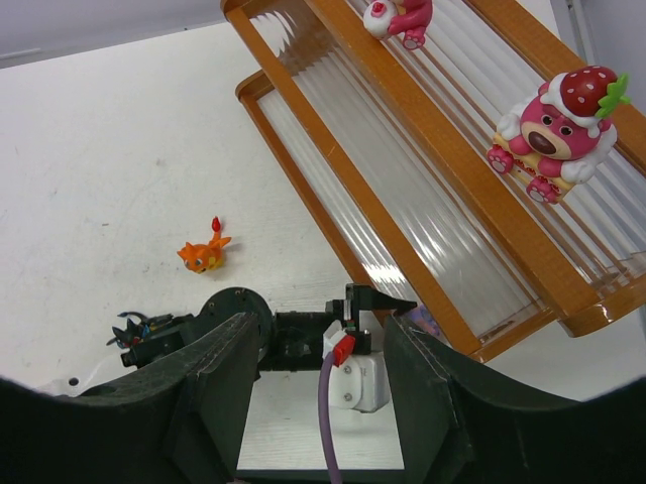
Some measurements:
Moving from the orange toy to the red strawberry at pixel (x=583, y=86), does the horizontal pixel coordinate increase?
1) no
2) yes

2) yes

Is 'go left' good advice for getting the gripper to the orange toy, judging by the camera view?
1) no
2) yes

2) yes

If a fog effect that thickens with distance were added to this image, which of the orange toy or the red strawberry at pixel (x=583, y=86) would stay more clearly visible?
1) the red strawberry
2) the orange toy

1) the red strawberry

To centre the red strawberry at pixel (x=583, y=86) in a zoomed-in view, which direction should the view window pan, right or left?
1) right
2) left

1) right

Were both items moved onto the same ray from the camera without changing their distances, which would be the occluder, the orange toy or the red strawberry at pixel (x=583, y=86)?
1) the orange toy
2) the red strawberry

2) the red strawberry

